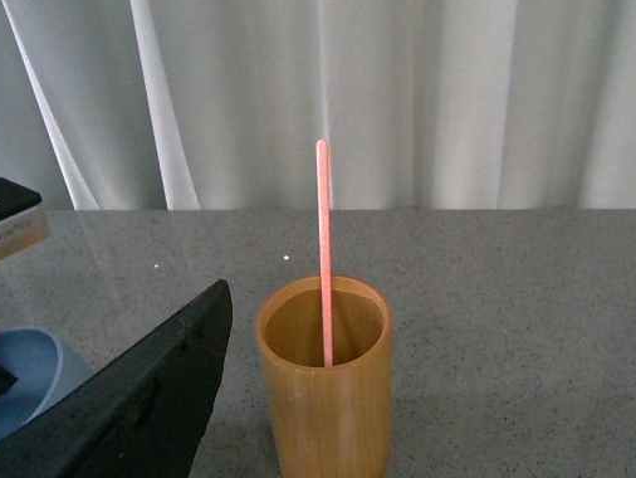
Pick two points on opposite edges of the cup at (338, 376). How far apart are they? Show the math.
Real span ≈ 7.3 cm
Edge pixels: (264, 376), (390, 376)
Span in pixels = 390 − 264 = 126 px
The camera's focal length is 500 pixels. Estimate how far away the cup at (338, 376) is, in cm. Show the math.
Distance = focal length × real span ÷ span in pixels = 500 × 7.3 ÷ 126 = 29.0 cm
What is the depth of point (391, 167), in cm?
62.2
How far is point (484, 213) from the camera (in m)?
0.627
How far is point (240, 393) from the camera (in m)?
0.402
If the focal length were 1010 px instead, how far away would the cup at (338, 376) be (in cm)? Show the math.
Distance = focal length × real span ÷ span in pixels = 1010 × 7.3 ÷ 126 = 58.5 cm
